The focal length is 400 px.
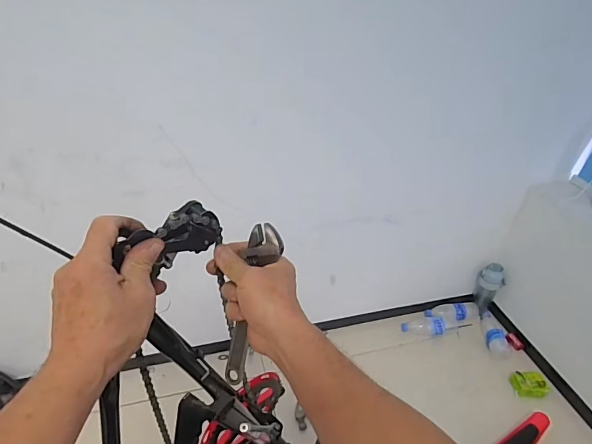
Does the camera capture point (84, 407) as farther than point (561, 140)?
No

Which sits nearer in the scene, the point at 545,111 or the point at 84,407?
the point at 84,407

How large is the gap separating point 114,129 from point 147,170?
0.11 meters

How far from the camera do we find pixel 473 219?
145.1 cm

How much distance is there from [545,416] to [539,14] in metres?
1.23

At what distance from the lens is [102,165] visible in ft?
3.16

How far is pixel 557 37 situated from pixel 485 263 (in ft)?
2.58

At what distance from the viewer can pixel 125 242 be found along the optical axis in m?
0.37

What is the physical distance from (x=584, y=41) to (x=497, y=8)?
278 mm

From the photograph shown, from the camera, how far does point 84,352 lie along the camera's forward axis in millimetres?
302

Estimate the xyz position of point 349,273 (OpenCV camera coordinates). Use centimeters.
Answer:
(18.9, 17.9, 140.6)

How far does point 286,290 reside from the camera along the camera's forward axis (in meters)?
0.42

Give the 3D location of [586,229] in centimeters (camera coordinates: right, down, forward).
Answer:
(87.2, 2.3, 117.8)

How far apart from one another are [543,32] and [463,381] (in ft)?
3.85

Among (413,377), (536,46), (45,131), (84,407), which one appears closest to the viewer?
(84,407)

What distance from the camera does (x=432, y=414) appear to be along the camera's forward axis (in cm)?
142.9

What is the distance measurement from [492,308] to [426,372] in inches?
15.52

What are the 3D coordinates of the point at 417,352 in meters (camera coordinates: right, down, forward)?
(0.459, 0.493, 1.506)

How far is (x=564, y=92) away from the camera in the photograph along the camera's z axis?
1256mm

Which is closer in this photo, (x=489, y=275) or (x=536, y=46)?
(x=536, y=46)

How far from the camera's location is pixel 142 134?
95.4 cm

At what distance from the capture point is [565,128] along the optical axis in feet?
4.24

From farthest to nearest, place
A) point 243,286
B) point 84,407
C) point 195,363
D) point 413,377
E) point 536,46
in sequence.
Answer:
point 413,377 > point 536,46 > point 195,363 > point 243,286 > point 84,407
